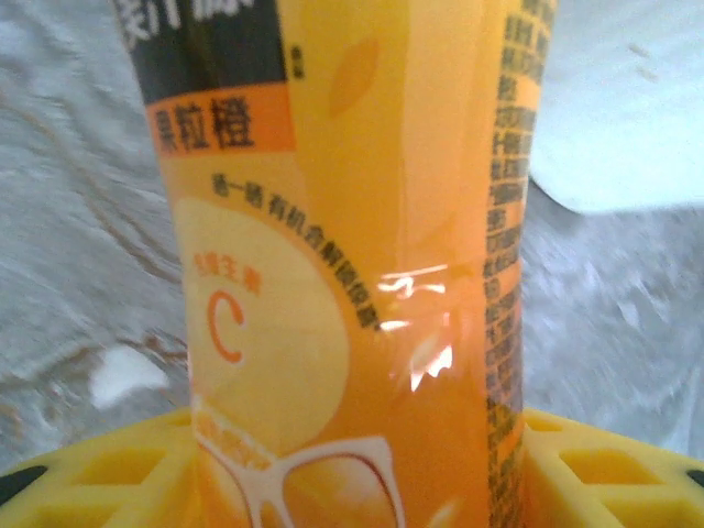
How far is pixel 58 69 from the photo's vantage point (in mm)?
130

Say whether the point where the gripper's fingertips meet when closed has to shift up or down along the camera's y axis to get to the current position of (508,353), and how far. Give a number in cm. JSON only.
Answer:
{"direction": "up", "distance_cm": 2.1}

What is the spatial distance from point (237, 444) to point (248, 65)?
0.162ft

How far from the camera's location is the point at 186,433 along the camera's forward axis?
0.074 m

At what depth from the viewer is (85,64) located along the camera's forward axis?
13.4cm

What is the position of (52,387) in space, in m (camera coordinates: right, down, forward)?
(-0.089, 0.036, 0.125)

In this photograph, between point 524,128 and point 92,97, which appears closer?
point 524,128

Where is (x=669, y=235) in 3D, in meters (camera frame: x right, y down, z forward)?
(0.296, -0.027, 0.406)

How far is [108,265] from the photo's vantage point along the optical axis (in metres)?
0.135

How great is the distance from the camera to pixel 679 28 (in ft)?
0.569

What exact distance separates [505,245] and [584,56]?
0.625 ft

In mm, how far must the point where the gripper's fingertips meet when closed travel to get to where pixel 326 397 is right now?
42

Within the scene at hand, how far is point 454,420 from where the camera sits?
2.29 inches

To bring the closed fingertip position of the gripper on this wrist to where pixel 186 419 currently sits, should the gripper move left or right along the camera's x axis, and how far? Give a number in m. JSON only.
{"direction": "left", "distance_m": 0.033}

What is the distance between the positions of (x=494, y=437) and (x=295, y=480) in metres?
0.029

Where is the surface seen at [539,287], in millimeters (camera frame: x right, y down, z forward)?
(116, 15, 273)

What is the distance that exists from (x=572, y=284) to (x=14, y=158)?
0.306 metres

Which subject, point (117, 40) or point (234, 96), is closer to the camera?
point (234, 96)

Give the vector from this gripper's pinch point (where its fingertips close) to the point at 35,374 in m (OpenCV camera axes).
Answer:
(-0.094, -0.003, 0.030)

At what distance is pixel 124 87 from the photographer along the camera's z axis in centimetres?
14.1

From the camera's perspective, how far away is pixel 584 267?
30.8cm

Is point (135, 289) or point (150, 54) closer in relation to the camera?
point (150, 54)

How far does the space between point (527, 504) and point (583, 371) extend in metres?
0.267

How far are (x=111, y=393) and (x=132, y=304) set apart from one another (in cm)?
2.8

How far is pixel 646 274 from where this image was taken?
37.0cm
